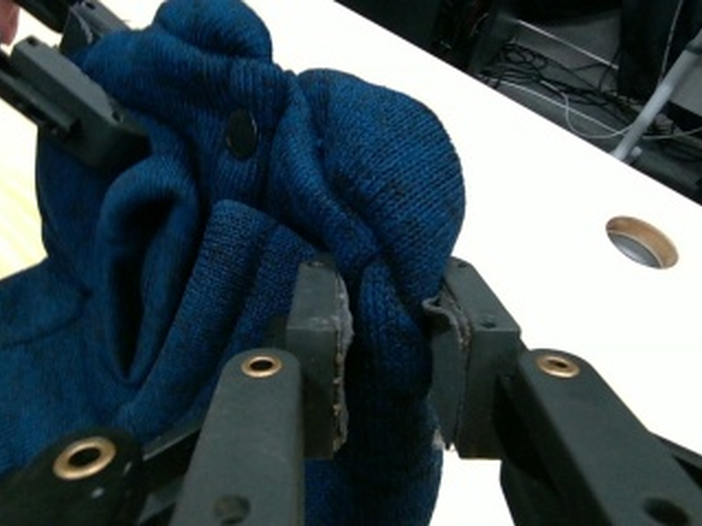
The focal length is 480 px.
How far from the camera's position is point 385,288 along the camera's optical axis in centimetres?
9.3

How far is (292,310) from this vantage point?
0.080 metres

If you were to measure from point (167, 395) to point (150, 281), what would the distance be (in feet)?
0.109

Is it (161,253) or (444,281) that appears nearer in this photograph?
(444,281)

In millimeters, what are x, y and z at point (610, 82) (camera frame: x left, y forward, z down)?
(-1051, 1938, -733)

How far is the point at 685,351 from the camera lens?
0.274 meters

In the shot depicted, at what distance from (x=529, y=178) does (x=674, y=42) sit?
1.734 metres

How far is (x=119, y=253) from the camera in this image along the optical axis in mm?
135

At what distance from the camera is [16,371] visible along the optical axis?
7.54 inches

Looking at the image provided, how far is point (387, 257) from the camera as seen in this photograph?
3.69 inches

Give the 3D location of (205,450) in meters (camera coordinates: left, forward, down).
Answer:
(0.016, 0.052, 0.021)

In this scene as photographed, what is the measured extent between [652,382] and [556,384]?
9.34 inches

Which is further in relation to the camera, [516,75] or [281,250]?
[516,75]

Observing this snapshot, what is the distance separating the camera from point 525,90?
6.292ft

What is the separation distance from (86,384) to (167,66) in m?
0.138

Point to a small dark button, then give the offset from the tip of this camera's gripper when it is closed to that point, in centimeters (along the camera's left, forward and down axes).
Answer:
(242, 134), offset (3.5, 1.2, -4.0)

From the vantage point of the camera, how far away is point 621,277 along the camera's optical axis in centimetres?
30.8

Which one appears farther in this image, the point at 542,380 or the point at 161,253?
the point at 161,253
